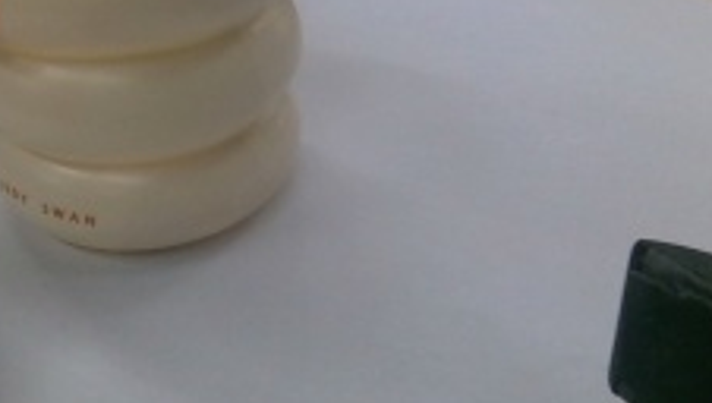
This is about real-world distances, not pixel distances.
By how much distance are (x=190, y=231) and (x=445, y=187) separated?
89mm

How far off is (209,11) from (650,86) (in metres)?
0.202

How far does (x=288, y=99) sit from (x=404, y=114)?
65mm

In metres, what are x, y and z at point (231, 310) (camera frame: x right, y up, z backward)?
(-0.035, -0.030, -0.187)

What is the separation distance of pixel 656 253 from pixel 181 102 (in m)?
0.121

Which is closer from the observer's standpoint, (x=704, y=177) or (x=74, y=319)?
(x=74, y=319)

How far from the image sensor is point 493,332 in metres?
0.189

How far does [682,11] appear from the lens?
35.5 cm

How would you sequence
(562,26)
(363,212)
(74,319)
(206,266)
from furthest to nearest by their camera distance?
(562,26) → (363,212) → (206,266) → (74,319)

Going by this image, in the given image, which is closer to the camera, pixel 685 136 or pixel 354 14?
pixel 685 136

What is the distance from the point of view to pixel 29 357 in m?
0.167

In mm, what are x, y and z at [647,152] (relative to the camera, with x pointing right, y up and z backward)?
(99, 17, -260)

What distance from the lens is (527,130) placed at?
26.8 centimetres

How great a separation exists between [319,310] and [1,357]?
0.284 feet

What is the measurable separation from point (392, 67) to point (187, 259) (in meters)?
0.141

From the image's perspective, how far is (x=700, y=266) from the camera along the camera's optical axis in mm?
85

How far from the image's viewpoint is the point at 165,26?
0.518 feet

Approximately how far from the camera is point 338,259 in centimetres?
20.7

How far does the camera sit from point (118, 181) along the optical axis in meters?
0.180

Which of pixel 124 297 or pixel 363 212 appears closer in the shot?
pixel 124 297

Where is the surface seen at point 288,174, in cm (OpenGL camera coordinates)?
(-2.4, 0.9, -23.9)

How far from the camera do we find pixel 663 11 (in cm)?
35.5

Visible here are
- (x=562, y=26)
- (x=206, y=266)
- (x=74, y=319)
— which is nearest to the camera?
(x=74, y=319)
